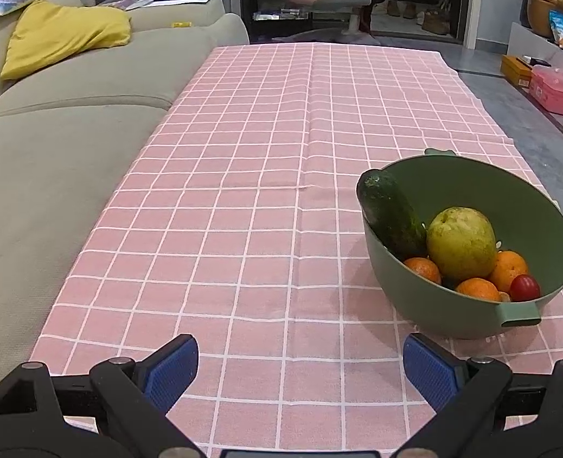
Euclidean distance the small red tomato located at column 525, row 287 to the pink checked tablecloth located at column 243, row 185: 335 millimeters
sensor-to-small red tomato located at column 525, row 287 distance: 287 millimeters
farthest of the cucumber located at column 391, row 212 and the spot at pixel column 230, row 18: The spot at pixel column 230, row 18
